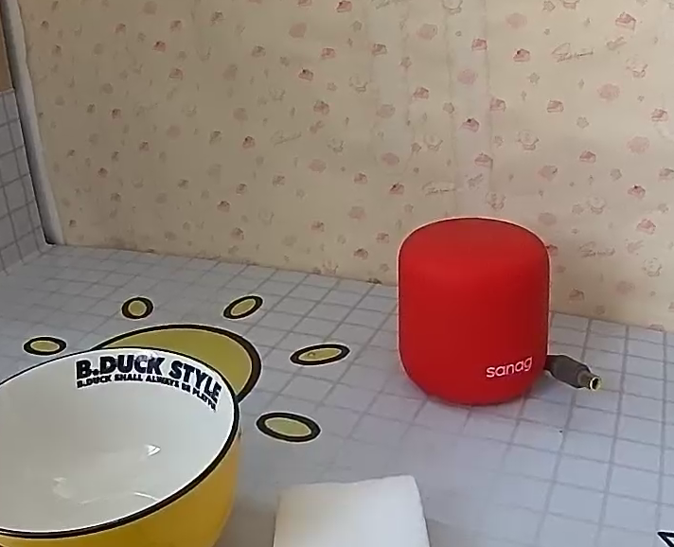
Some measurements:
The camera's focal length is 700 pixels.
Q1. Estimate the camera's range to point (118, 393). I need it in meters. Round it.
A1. 0.29 meters

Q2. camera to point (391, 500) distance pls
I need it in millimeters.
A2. 264 millimeters

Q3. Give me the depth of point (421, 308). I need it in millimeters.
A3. 344 millimeters

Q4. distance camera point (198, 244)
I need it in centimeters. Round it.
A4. 55 centimeters

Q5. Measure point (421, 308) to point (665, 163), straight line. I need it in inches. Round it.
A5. 7 inches

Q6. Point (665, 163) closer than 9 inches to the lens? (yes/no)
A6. No

